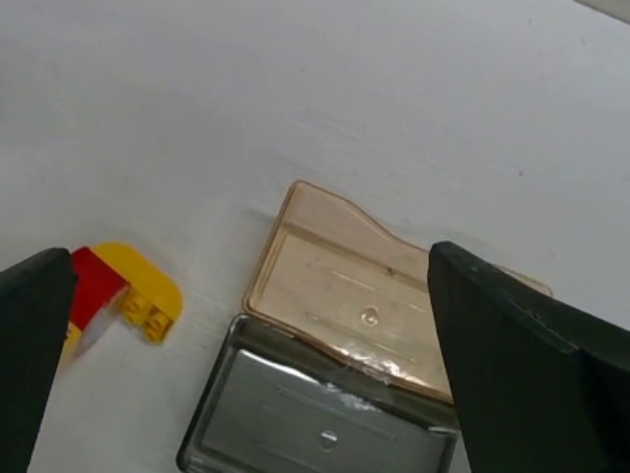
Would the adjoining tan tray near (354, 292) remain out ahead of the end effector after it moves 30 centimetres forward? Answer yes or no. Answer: no
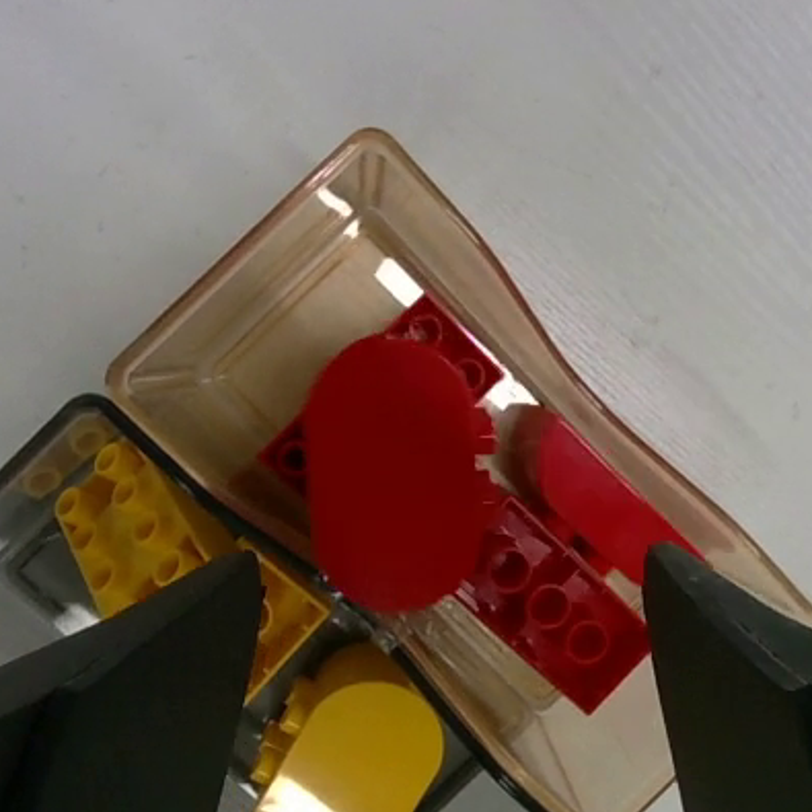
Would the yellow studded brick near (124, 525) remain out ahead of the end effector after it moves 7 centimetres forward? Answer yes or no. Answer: no
